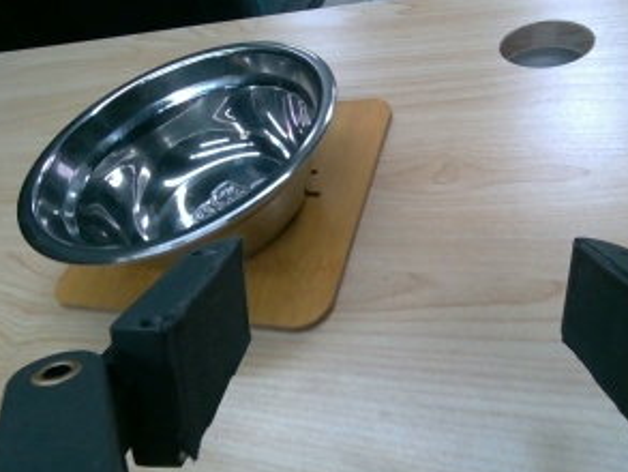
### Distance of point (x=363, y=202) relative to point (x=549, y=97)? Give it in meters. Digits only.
0.109

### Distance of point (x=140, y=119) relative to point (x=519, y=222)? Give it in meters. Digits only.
0.191

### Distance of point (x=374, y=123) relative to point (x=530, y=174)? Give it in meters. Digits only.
0.085

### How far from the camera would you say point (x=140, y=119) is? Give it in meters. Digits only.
0.249

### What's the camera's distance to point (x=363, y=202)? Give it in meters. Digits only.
0.208

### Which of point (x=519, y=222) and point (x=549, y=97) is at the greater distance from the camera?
point (x=549, y=97)

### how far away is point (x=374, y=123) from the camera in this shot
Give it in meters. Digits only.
0.240

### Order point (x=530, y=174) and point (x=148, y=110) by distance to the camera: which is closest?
point (x=530, y=174)

